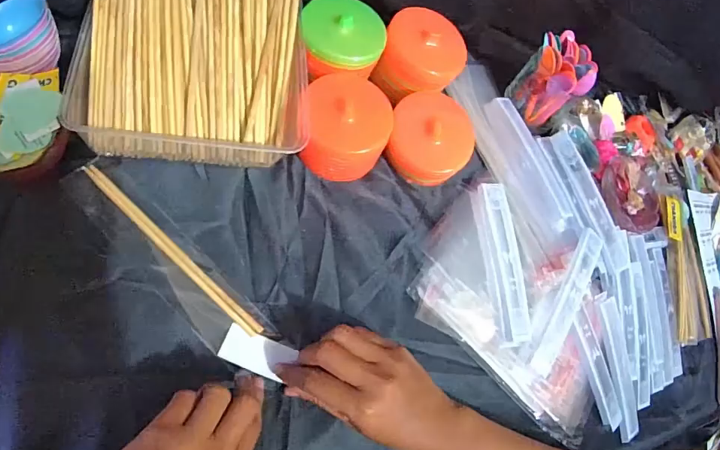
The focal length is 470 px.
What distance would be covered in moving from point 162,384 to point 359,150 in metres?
0.247

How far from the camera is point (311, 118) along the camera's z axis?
1.237 ft

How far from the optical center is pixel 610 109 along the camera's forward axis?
585mm

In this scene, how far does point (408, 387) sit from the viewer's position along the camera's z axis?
0.998 ft

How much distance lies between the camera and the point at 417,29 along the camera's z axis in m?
0.415

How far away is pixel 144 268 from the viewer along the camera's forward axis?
1.081ft

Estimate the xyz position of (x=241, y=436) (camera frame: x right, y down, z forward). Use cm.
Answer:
(-7.0, 13.5, 26.7)

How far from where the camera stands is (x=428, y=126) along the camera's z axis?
411 mm

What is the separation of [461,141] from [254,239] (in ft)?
0.683

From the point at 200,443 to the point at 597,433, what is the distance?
1.282ft

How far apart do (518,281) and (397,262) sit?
0.125m

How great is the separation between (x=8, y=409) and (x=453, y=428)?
32.8 cm

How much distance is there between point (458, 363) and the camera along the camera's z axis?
394 millimetres

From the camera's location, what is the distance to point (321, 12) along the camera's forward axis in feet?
1.280

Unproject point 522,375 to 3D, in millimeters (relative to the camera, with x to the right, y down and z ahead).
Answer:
(161, 135, 406)

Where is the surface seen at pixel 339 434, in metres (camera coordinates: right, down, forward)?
(-0.009, 0.159, 0.333)

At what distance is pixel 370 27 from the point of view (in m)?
0.403
